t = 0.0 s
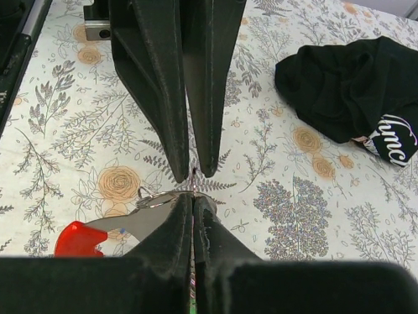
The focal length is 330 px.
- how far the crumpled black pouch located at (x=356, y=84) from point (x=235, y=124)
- ~15.3 cm
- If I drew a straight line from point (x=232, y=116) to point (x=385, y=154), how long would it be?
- ~19.9 cm
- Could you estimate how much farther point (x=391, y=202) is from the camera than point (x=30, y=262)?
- ~36.5 cm
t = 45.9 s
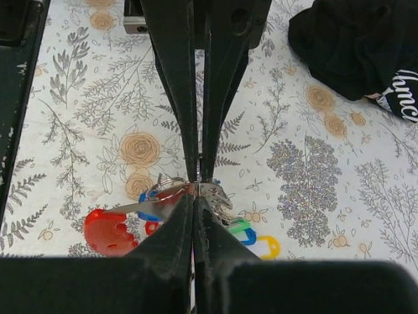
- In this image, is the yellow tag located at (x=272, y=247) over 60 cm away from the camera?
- no
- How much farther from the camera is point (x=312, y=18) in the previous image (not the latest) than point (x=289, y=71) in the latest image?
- 16.2 cm
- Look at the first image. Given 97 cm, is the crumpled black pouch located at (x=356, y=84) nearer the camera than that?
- yes
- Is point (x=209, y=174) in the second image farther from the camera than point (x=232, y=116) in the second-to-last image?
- no
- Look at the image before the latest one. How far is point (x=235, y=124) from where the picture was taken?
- ~39.3 cm
